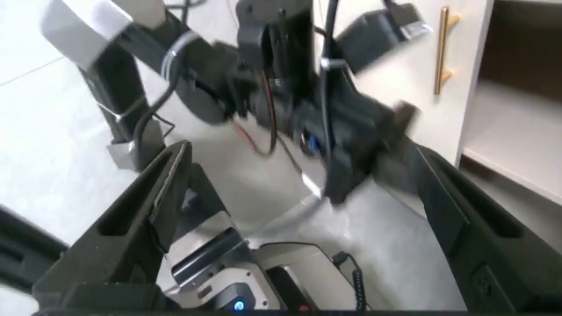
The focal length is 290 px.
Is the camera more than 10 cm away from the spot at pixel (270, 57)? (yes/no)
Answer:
Yes.
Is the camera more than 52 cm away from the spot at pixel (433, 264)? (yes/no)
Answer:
Yes.
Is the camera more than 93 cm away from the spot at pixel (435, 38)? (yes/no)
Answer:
No.
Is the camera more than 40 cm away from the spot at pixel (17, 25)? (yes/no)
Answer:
Yes.
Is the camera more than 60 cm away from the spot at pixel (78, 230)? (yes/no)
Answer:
Yes.
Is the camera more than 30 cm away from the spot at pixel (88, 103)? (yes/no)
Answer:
Yes.
